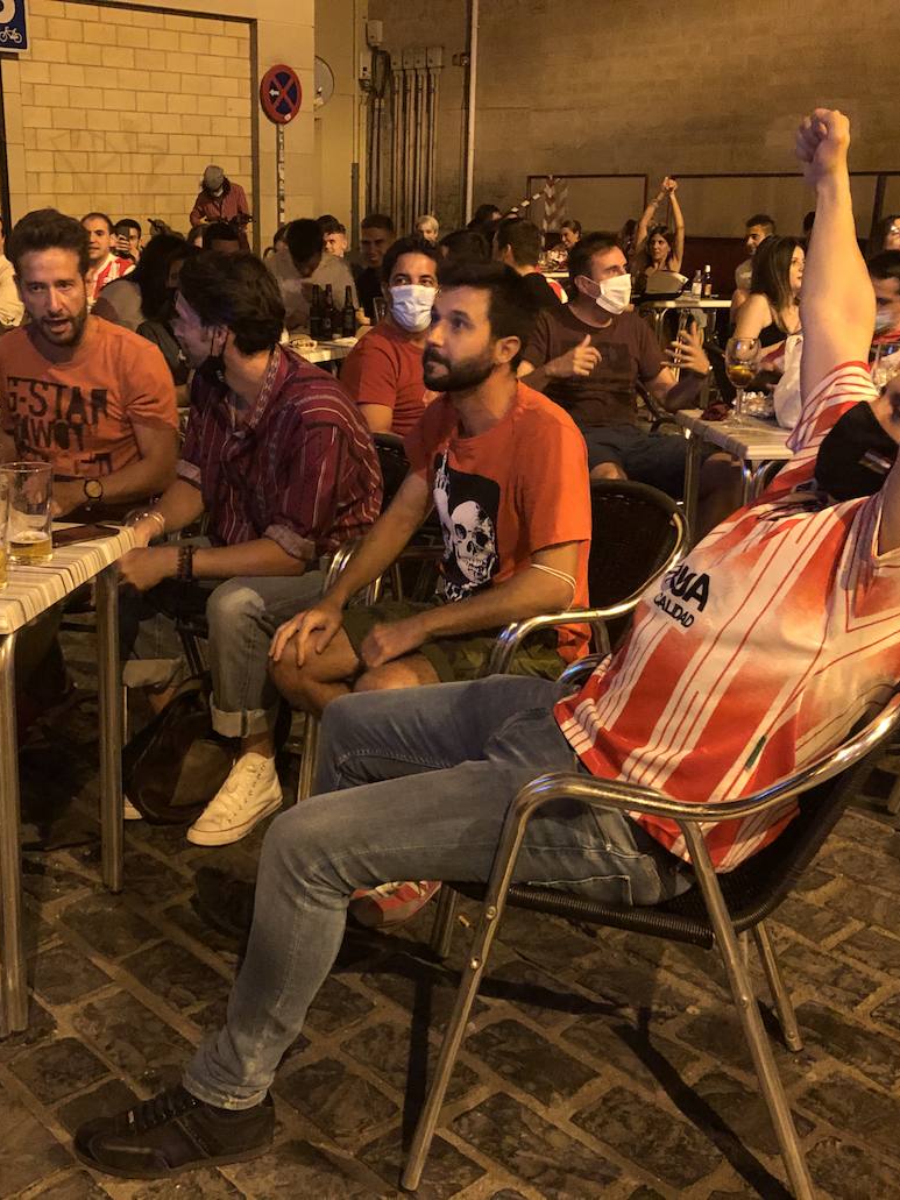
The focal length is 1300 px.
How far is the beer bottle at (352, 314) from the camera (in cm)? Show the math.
Endpoints: (351, 285), (354, 336)
True size ≈ 29.0 cm
Size in the image = √((354 - 351)² + (336 - 285)²) = 51 px
Distance = focal length × true size / size in the image = 1300 × 29.0 / 51 = 739.2 cm
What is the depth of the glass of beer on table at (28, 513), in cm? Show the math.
Endpoints: (25, 461), (27, 565)
True size ≈ 20.0 cm
Size in the image = √((27 - 25)² + (565 - 461)²) = 104 px
Distance = focal length × true size / size in the image = 1300 × 20.0 / 104 = 250.0 cm
